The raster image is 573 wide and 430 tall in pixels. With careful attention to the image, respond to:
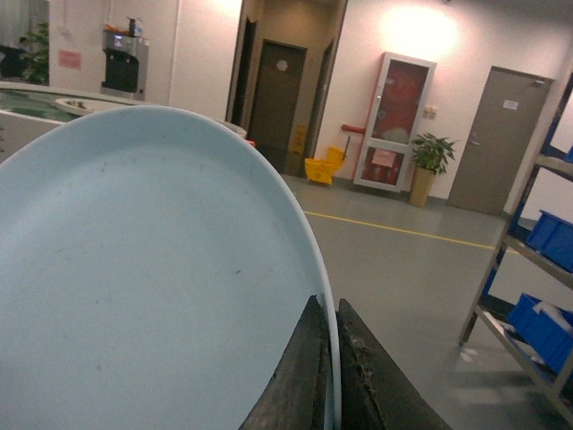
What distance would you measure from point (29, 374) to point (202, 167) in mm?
91

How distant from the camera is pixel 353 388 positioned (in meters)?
0.073

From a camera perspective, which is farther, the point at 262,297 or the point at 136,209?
the point at 136,209

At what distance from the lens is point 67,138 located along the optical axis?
0.146 metres

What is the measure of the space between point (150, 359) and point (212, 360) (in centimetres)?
2.1

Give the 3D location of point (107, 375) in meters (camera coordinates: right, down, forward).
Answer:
(-0.057, 0.051, 0.121)

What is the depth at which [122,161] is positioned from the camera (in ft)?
0.483

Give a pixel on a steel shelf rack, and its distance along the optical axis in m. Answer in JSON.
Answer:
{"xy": [550, 161], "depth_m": 1.721}

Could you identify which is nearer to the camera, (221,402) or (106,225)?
(221,402)

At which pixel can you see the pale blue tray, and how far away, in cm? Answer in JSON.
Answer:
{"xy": [143, 283], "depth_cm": 13.1}

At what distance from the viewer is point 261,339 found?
105 mm

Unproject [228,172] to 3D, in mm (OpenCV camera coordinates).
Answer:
(-19, -14, 129)

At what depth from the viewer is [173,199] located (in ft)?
0.456

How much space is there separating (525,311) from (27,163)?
7.032ft

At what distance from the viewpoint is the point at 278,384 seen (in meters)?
0.068

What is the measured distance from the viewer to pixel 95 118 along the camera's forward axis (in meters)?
0.142

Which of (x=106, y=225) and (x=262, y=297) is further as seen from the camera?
(x=106, y=225)

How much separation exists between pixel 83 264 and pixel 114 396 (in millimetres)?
50

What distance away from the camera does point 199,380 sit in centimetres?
11.2
